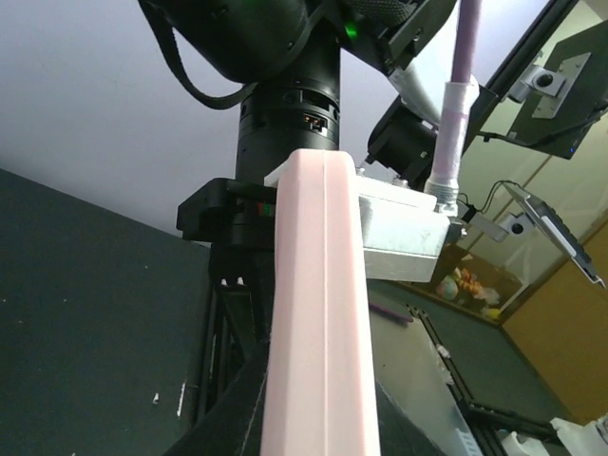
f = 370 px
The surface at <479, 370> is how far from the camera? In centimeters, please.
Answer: 260.6 centimeters.
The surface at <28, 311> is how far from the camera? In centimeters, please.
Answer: 43.2 centimeters.
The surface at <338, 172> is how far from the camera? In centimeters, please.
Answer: 9.5 centimeters.
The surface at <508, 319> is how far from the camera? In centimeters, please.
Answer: 354.6 centimeters.
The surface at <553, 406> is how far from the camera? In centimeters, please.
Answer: 274.5 centimeters.
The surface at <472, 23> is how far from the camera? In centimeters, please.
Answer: 12.5 centimeters.
